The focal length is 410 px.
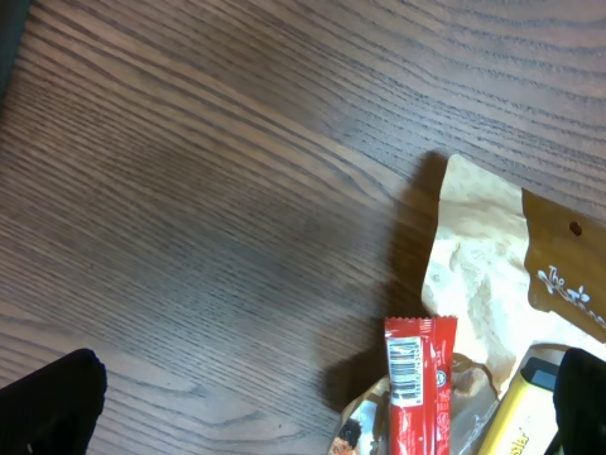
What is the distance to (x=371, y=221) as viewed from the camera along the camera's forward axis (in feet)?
0.721

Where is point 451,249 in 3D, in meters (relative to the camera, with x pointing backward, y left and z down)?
(-0.178, -0.065, 0.010)

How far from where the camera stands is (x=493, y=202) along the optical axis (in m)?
0.189

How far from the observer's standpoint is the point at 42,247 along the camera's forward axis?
226 millimetres

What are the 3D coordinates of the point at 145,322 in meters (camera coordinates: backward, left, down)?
(-0.235, 0.089, 0.054)

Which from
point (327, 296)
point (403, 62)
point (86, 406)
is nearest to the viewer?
point (86, 406)

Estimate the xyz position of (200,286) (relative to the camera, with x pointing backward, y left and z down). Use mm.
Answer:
(-230, 57, 33)

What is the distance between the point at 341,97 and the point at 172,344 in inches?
6.52

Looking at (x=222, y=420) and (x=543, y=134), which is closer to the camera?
(x=543, y=134)

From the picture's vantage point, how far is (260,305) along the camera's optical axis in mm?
232

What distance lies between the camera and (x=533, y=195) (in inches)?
7.97

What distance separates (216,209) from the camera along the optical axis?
22.0cm

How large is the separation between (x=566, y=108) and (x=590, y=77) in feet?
0.060

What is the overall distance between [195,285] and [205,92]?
102 millimetres

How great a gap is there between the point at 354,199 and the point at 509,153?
0.085 metres

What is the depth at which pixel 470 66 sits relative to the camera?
0.202 m

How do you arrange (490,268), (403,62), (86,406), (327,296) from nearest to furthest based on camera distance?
(86,406)
(490,268)
(403,62)
(327,296)

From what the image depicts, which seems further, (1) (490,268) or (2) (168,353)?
(2) (168,353)

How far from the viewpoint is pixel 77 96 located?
20.8 cm

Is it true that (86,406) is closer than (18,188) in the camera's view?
Yes

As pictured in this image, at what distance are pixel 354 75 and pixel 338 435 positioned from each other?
0.184m

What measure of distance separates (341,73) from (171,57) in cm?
8.4

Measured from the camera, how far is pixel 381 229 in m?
0.221
